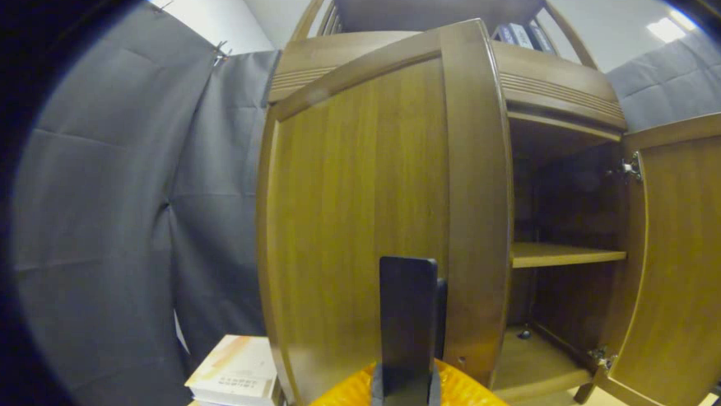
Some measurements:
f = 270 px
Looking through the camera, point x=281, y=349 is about 29.7cm away.
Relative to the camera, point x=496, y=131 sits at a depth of 13.5cm.
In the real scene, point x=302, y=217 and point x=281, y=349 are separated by 21.2cm, point to point.
